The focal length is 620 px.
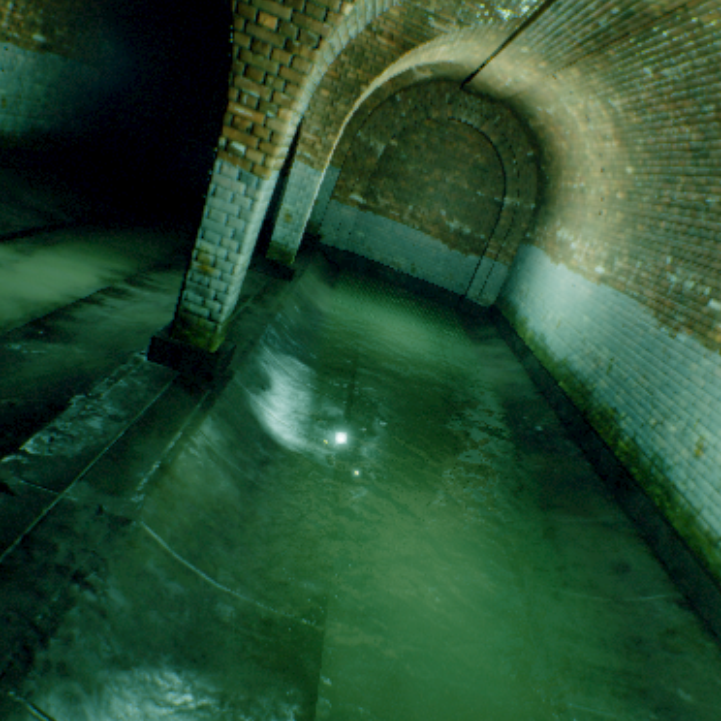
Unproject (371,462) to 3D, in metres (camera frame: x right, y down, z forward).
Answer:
(0.12, 1.08, 6.36)

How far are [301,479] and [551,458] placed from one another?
3735 mm

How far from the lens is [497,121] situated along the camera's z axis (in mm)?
14028

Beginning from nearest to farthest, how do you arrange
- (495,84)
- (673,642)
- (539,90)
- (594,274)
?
(673,642) → (594,274) → (539,90) → (495,84)

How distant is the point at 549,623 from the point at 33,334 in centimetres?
526

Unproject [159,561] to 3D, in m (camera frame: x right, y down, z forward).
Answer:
(-1.12, 1.13, 3.44)

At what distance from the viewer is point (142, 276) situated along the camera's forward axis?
29.4 ft

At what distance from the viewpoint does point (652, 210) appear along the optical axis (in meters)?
8.22

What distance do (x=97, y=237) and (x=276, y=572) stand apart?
8227mm

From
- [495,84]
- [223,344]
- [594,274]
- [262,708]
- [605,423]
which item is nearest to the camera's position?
[262,708]

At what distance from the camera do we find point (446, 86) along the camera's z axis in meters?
13.8

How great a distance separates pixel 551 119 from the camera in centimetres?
1155

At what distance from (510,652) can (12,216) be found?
29.3ft

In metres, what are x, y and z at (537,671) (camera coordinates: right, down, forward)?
(1.26, 2.21, 4.21)

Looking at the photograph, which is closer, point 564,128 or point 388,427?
point 388,427

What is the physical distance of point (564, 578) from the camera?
524cm

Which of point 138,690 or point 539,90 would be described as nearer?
point 138,690

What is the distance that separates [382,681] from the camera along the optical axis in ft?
11.9

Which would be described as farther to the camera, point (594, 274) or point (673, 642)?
point (594, 274)

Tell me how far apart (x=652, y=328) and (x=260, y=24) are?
547 centimetres

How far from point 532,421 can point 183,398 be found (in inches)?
210

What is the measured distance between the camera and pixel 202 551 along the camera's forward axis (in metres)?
3.77

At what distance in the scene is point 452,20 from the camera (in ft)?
26.7
